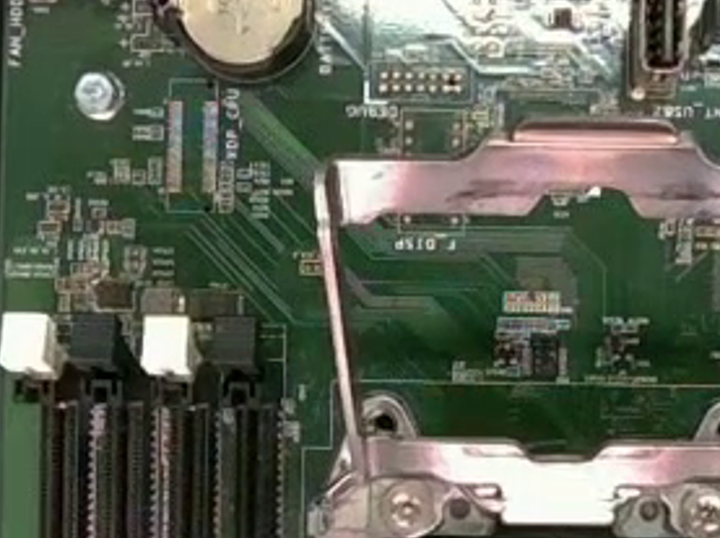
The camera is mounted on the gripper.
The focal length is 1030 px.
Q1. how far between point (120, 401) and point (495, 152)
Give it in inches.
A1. about 3.2 inches

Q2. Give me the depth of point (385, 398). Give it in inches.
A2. about 6.5 inches

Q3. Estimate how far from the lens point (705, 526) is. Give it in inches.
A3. about 6.0 inches

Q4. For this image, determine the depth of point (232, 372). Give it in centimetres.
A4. about 15.8 centimetres

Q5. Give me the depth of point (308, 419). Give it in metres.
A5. about 0.166 metres

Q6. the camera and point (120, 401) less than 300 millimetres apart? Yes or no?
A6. yes

